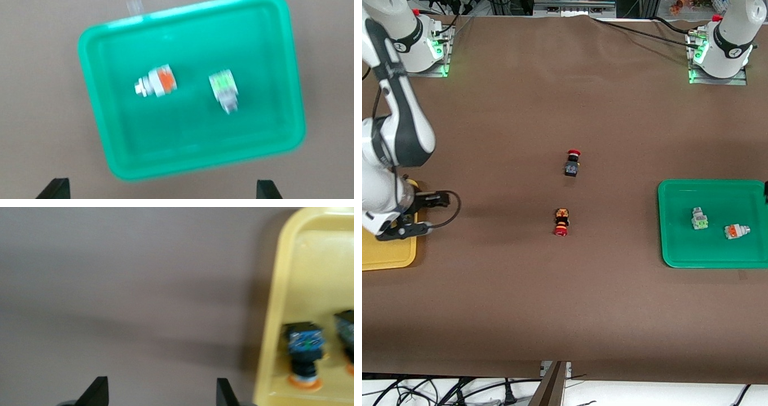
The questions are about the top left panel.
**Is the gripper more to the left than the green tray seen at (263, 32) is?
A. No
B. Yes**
B

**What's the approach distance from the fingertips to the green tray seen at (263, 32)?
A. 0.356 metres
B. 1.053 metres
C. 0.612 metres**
A

